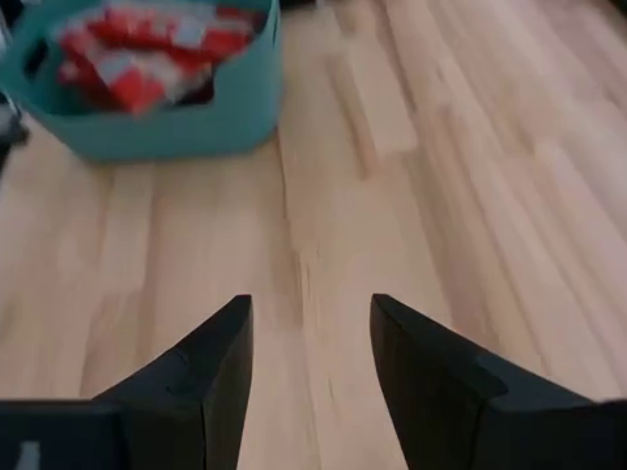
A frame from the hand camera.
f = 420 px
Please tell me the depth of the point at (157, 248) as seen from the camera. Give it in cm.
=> ~38.7 cm.
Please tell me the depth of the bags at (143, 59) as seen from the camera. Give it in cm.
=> ~39.2 cm.
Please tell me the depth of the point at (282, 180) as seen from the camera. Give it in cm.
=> ~41.7 cm.
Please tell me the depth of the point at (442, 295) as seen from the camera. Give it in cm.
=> ~33.6 cm.
